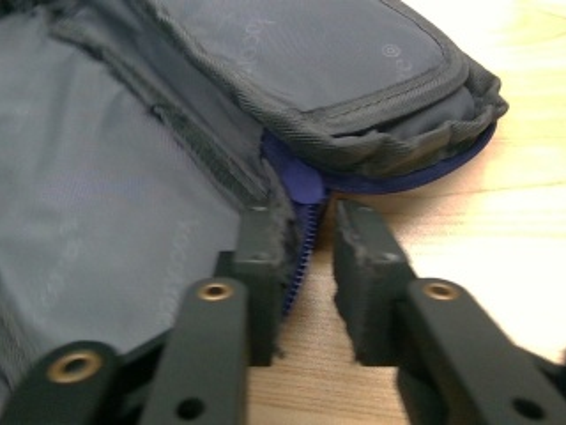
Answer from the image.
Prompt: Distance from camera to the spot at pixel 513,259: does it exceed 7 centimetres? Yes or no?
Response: yes

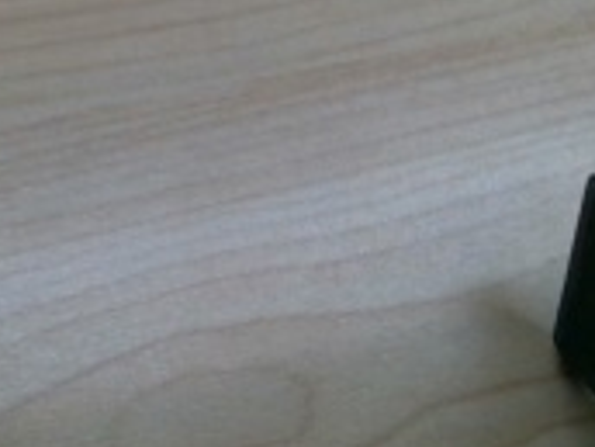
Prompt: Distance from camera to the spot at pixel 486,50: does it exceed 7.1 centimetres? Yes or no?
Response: yes

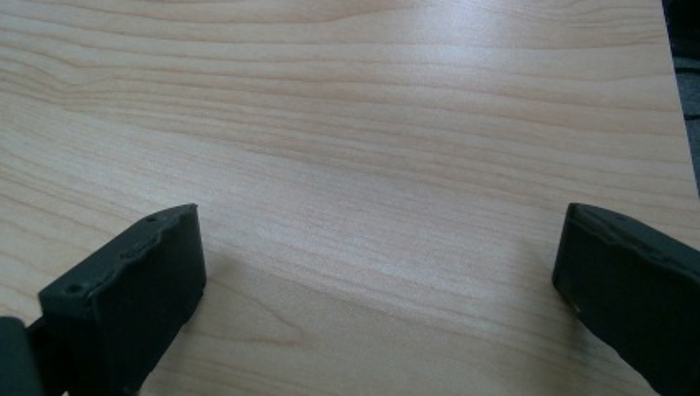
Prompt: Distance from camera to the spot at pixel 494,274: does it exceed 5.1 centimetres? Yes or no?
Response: yes

